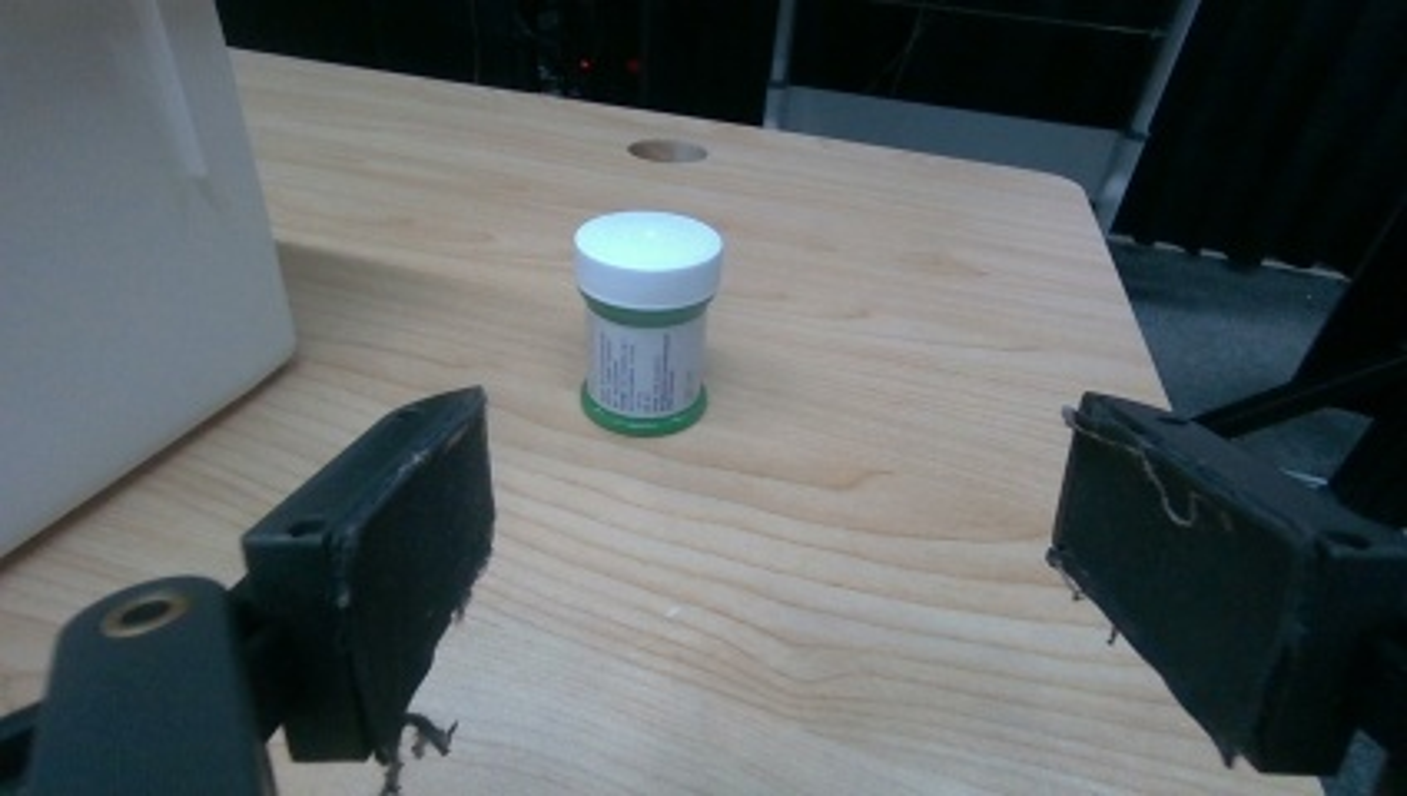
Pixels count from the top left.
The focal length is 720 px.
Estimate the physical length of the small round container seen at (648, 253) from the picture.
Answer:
2.6 in
